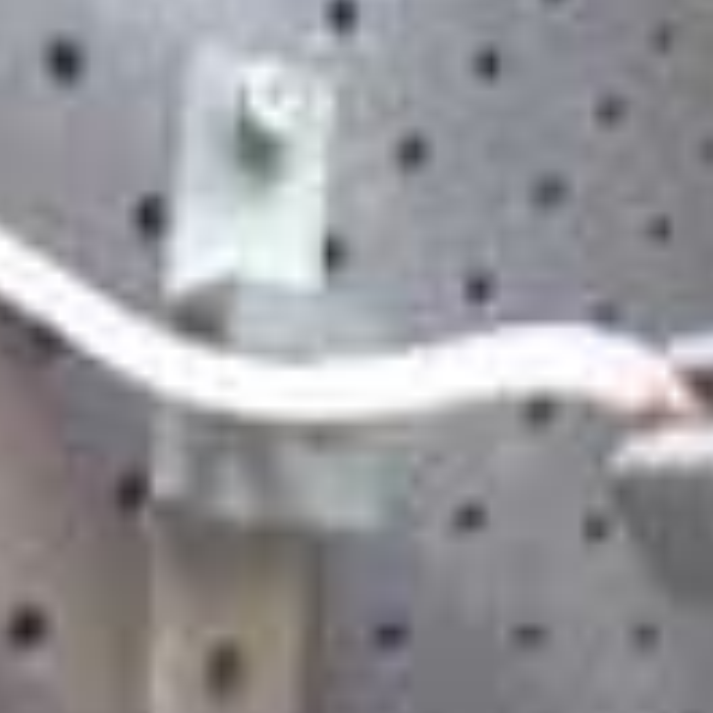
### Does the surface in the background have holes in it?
Yes, it is dotted with small dark holes.

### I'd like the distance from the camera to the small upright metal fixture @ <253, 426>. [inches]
approximately 6.4 inches

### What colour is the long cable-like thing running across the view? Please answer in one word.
White

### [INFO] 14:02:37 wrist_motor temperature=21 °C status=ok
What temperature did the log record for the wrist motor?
The log recorded a wrist motor temperature of 21 °C.

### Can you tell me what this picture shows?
A white cable with a reddish-orange tip runs across a grey perforated board, passing a pale bracket held by a screw, with a grey block at the right edge.

